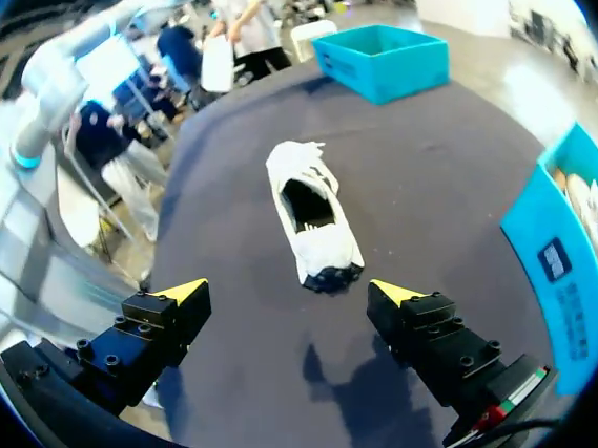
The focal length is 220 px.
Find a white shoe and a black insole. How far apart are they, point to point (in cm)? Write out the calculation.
White shoe: at (330, 262), depth ≈ 23.0 cm
Black insole: at (311, 208), depth ≈ 32.6 cm
Offset across the image ≈ 5.8 cm
Depth offset = 32.6 − 23.0 = 9.6 cm
Distance = √(offset across the image² + depth offset²) = √(5.8² + 9.6²) = 11.2 cm
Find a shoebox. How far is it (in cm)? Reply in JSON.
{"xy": [388, 63], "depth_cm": 41.2}
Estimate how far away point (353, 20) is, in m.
3.28
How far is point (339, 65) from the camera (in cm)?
56.0
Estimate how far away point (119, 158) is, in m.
1.32
